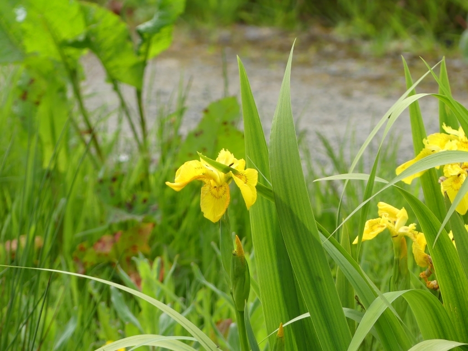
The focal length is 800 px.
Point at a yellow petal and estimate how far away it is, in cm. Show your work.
Location: (189, 174)
Opposite edges: (166, 184), (204, 166)
Size in the image = sqrt((204 - 166)^2 + (184 - 166)^2) = 42 px
Physical size: about 3.6 cm
Depth = focal length * physical size / size in the image = 800 * 3.6 / 42 = 68.6 cm
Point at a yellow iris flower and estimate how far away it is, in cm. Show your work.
Location: (217, 183)
Opposite edges: (166, 182), (255, 185)
Size in the image = sqrt((255 - 166)^2 + (185 - 182)^2) = 89 px
Physical size: about 7.7 cm
Depth = focal length * physical size / size in the image = 800 * 7.7 / 89 = 69.2 cm
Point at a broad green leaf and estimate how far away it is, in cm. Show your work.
Location: (418, 146)
Opposite edges: (401, 56), (439, 220)
Size in the image = sqrt((439 - 401)^2 + (220 - 56)^2) = 168 px
Physical size: about 17.6 cm
Depth = focal length * physical size / size in the image = 800 * 17.6 / 168 = 83.8 cm
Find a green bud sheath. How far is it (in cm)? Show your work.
Location: (240, 276)
Opposite edges: (238, 236), (241, 310)
Size in the image = sqrt((241 - 238)^2 + (310 - 236)^2) = 74 px
Physical size: about 6.4 cm
Depth = focal length * physical size / size in the image = 800 * 6.4 / 74 = 69.2 cm
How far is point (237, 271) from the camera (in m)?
0.685
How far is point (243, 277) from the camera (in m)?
0.688
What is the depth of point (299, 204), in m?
0.693
